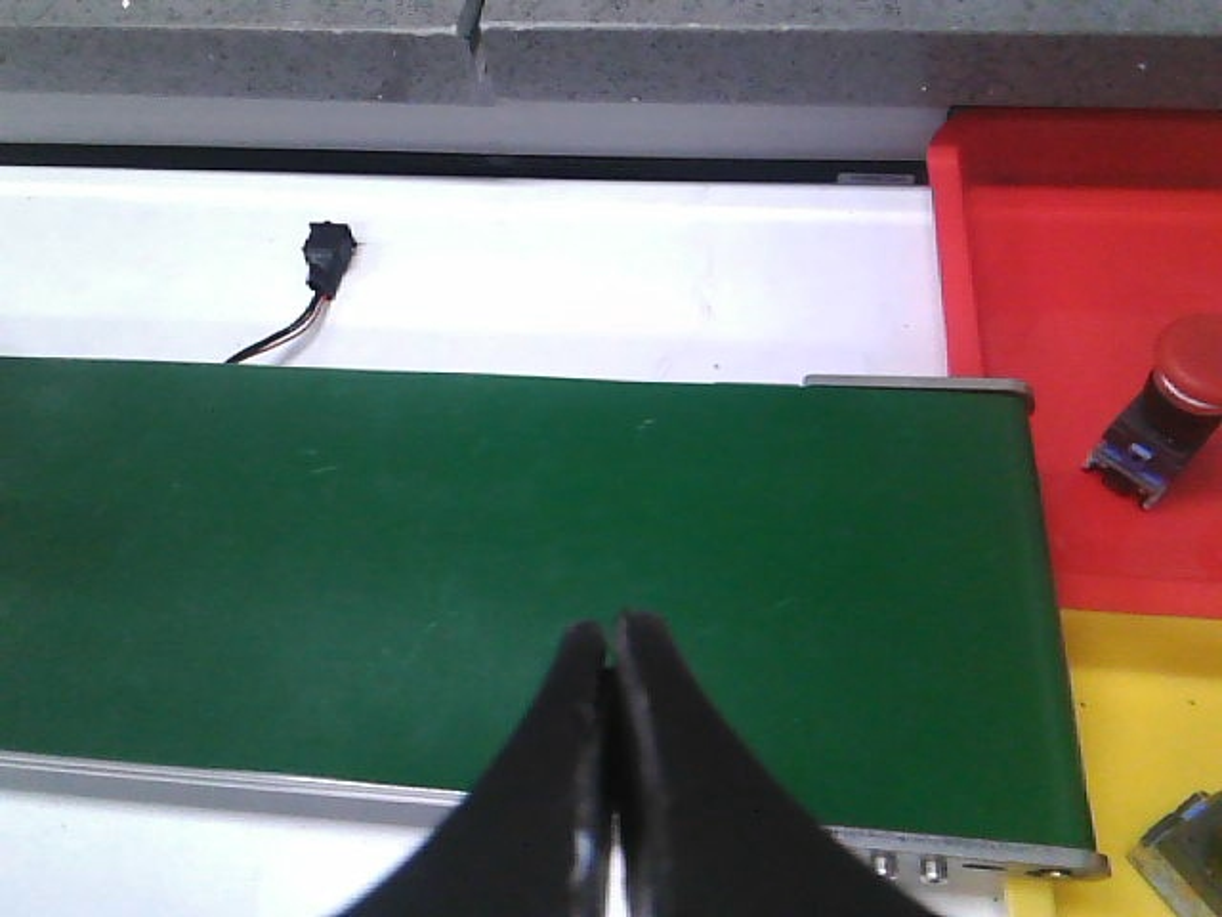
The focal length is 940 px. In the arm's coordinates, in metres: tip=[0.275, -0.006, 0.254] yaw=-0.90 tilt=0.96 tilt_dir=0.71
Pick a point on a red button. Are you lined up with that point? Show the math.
Red button: at (1190, 342)
Spot straight below the gripper: (670, 908)
Error right in the picture ≈ 0.185 m
Error up in the picture ≈ 0.165 m
Picture right, in the arm's axes = (cos(yaw), sin(yaw)) = (cos(-0.90), sin(-0.90)) = (0.622, -0.783)
Picture up, in the arm's axes = (-sin(yaw), cos(yaw)) = (0.783, 0.622)
Move = error right * picture right + error up * picture up = 0.185 * (0.622, -0.783) + 0.165 * (0.783, 0.622) = (0.244, -0.042) m
New position = tip + move = (0.275, -0.006) + (0.244, -0.042) = (0.519, -0.048) m
Distance to move = sqrt(0.244^2 + (-0.042)^2) = 0.248 m
Lined up (within 0.02 m)? 0.248 >= 0.02, so no
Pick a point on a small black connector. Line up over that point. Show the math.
Small black connector: at (329, 249)
Spot straight below the gripper: (670, 908)
Error right in the picture ≈ -0.154 m
Error up in the picture ≈ 0.305 m
Picture right, in the arm's axes = (cos(yaw), sin(yaw)) = (cos(-0.90), sin(-0.90)) = (0.622, -0.783)
Picture up, in the arm's axes = (-sin(yaw), cos(yaw)) = (0.783, 0.622)
Move = error right * picture right + error up * picture up = -0.154 * (0.622, -0.783) + 0.305 * (0.783, 0.622) = (0.143, 0.310) m
New position = tip + move = (0.275, -0.006) + (0.143, 0.310) = (0.418, 0.304) m
Distance to move = sqrt(0.143^2 + 0.310^2) = 0.341 m
Already lined up (within 0.02 m)? 0.341 >= 0.02, so no
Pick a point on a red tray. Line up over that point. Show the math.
Red tray: at (1079, 218)
Spot straight below the gripper: (670, 908)
Error right in the picture ≈ 0.207 m
Error up in the picture ≈ 0.296 m
Picture right, in the arm's axes = (cos(yaw), sin(yaw)) = (cos(-0.90), sin(-0.90)) = (0.622, -0.783)
Picture up, in the arm's axes = (-sin(yaw), cos(yaw)) = (0.783, 0.622)
Move = error right * picture right + error up * picture up = 0.207 * (0.622, -0.783) + 0.296 * (0.783, 0.622) = (0.361, 0.022) m
New position = tip + move = (0.275, -0.006) + (0.361, 0.022) = (0.636, 0.016) m
Distance to move = sqrt(0.361^2 + 0.022^2) = 0.362 m
Already lined up (within 0.02 m)? 0.362 >= 0.02, so no
